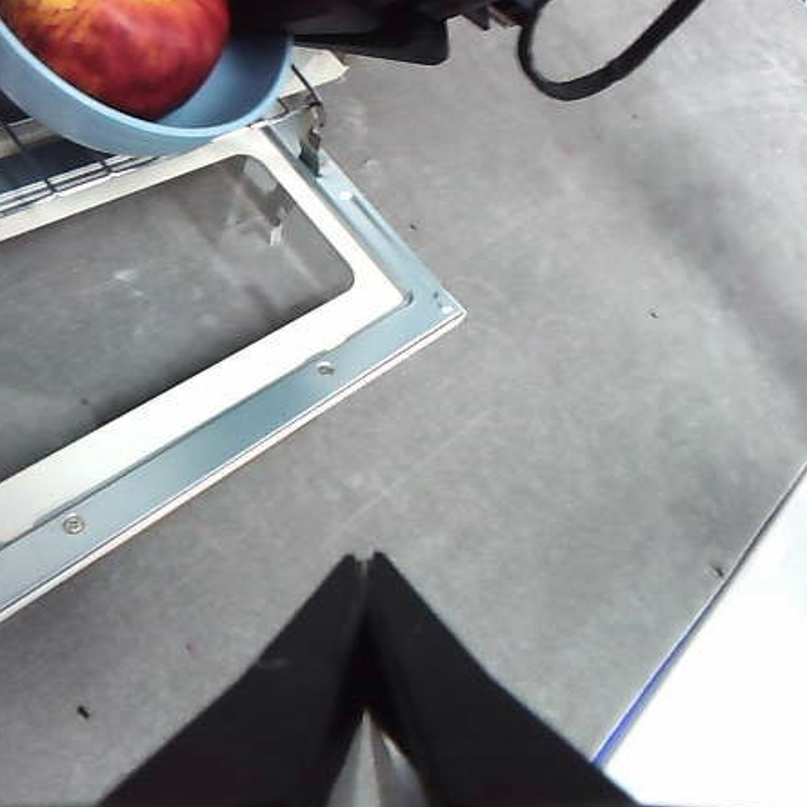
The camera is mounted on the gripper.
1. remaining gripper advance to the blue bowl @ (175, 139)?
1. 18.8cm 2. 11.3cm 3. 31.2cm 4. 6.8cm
1.
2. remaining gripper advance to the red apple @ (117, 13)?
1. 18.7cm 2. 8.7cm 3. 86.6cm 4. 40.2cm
1.
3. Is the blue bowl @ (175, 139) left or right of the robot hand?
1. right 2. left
2.
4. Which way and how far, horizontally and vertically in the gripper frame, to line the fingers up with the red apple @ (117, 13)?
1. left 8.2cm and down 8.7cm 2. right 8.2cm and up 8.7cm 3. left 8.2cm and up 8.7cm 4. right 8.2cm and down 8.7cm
3.
